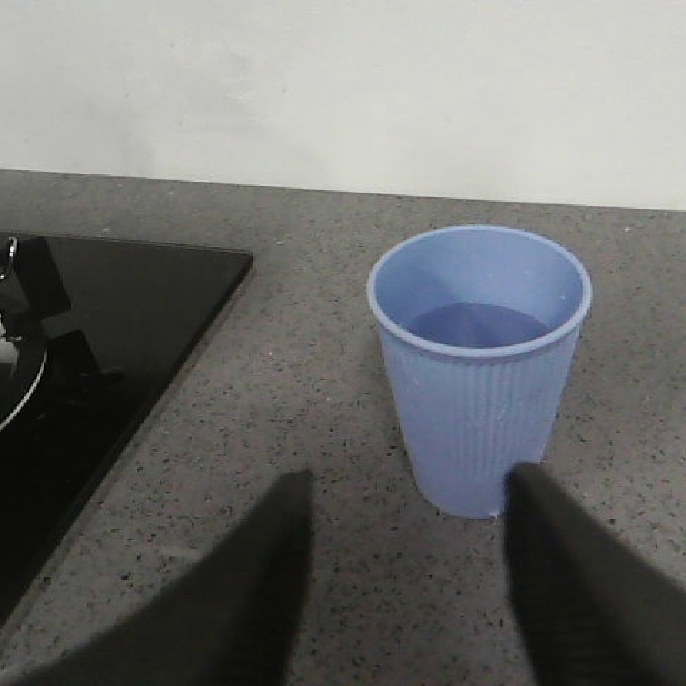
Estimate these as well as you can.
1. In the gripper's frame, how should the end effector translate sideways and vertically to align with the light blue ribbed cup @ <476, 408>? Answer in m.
Right by 0.023 m / down by 0.042 m.
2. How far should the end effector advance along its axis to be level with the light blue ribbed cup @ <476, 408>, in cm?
12.2 cm.
